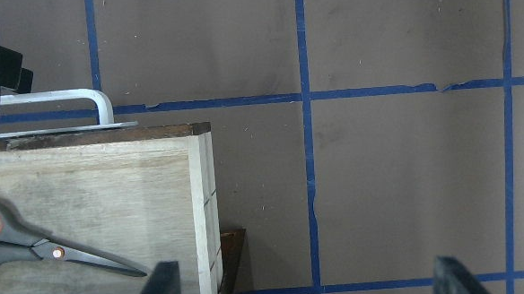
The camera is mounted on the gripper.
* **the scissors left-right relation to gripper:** left
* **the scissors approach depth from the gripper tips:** 19.7 cm
